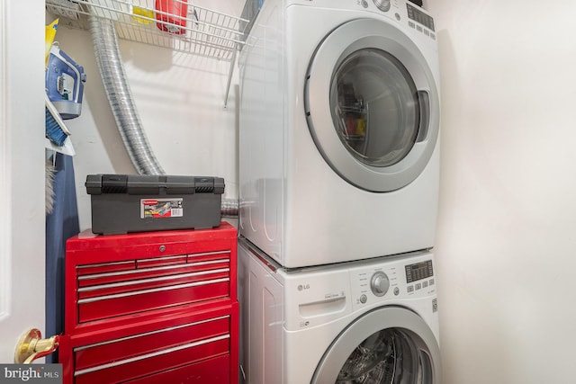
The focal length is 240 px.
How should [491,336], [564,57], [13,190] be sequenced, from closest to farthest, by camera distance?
[13,190] → [564,57] → [491,336]

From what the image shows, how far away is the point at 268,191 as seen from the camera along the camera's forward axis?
849 millimetres

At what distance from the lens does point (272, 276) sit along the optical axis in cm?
80

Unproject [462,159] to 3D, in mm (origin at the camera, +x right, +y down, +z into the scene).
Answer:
(738, -137, 1019)

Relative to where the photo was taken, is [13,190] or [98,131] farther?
[98,131]

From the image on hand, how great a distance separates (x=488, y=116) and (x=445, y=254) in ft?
1.97

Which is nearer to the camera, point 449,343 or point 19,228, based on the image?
point 19,228

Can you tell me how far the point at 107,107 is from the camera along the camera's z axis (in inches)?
46.0

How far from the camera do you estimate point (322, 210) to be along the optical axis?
725 mm

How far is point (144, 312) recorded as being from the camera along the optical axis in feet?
2.72

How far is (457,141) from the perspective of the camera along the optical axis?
104 centimetres

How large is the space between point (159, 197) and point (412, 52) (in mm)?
1064

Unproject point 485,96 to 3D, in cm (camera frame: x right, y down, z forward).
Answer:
(77, -37, 94)

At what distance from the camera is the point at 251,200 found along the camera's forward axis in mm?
1061

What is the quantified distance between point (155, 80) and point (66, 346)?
3.86ft

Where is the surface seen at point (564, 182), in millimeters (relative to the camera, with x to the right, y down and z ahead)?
(868, -31, 754)

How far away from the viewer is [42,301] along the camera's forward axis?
0.53 metres

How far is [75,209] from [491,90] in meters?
1.76

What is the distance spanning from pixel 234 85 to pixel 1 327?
132 centimetres

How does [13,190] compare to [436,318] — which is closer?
[13,190]

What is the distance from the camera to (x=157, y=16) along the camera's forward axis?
3.44ft

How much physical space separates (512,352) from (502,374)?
0.33ft

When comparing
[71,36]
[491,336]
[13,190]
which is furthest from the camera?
[71,36]
